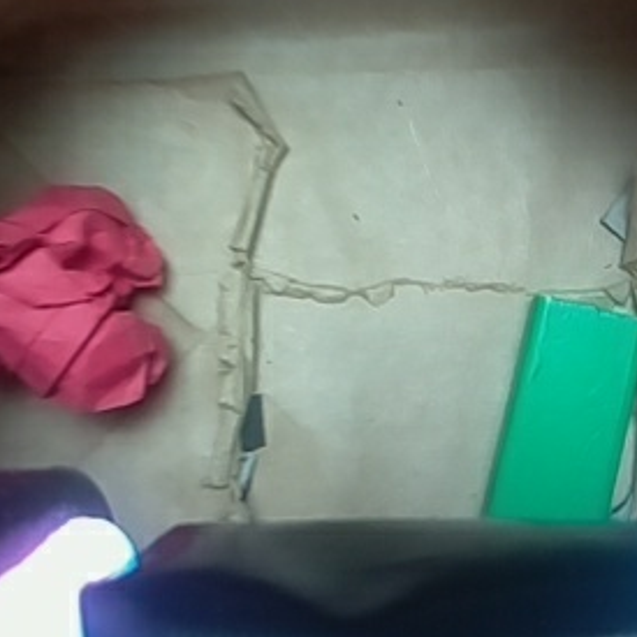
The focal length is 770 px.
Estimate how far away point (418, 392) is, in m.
0.198
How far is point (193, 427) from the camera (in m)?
0.195
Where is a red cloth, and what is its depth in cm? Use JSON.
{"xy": [33, 295], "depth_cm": 19.0}
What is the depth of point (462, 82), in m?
0.213
